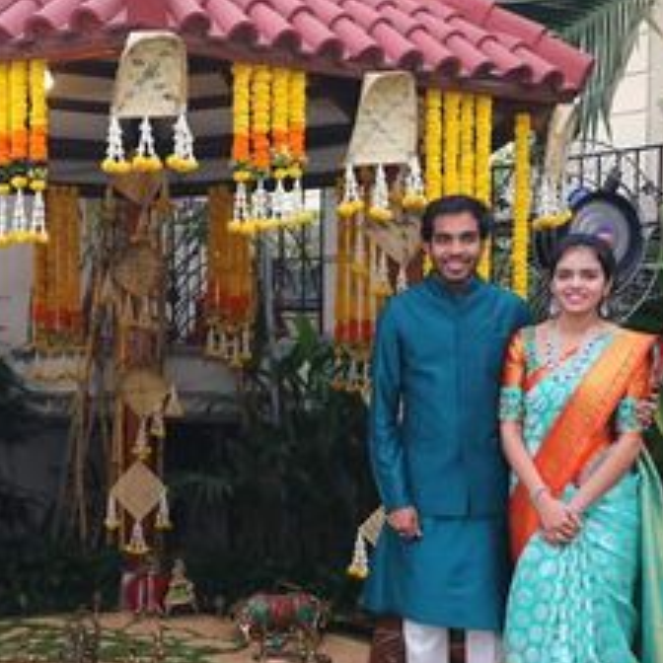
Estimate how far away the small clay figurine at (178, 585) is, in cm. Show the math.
Endpoints: (177, 558), (181, 612)
Real size: about 24.3 cm
Apparent size = sqrt((181 - 177)^2 + (612 - 558)^2) = 54 px
Focal length: about 1430 px
Depth = focal length * real size / apparent size = 1430 * 24.3 / 54 = 643.5 cm
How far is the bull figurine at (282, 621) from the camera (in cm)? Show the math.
Endpoints: (235, 620), (327, 620)
Real size: about 37.1 cm
Apparent size = 327 - 235 = 92 px
Depth = focal length * real size / apparent size = 1430 * 37.1 / 92 = 576.7 cm
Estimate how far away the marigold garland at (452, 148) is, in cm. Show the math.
Endpoints: (452, 91), (452, 193)
Real size: about 32.7 cm
Apparent size = 193 - 91 = 102 px
Depth = focal length * real size / apparent size = 1430 * 32.7 / 102 = 458.4 cm
